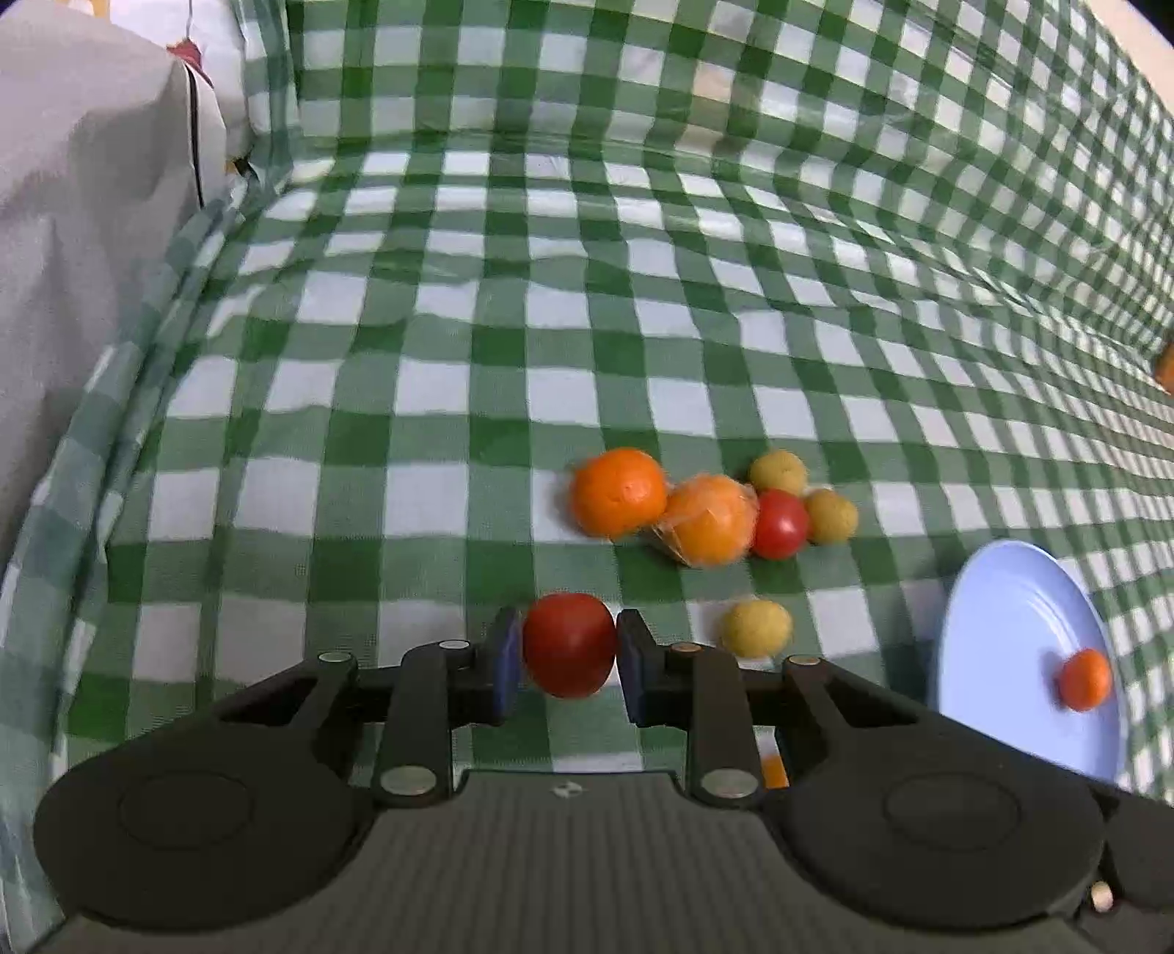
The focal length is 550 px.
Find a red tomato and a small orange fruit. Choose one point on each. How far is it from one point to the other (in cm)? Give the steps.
Red tomato: at (569, 634), depth: about 14.2 cm
Small orange fruit: at (621, 488), depth: about 20.3 cm
Gap in the image plane: about 4.4 cm
Depth gap = 20.3 - 14.2 = 6.1 cm
Straight-line distance = sqrt(gap in the image plane^2 + depth gap^2) = sqrt(4.4^2 + 6.1^2) = 7.5 cm
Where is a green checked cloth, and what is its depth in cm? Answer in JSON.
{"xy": [515, 240], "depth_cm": 30.8}
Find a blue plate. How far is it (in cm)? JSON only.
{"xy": [1017, 614], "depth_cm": 23.5}
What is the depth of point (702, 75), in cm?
33.2
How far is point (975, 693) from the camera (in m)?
0.206
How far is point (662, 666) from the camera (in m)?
0.104
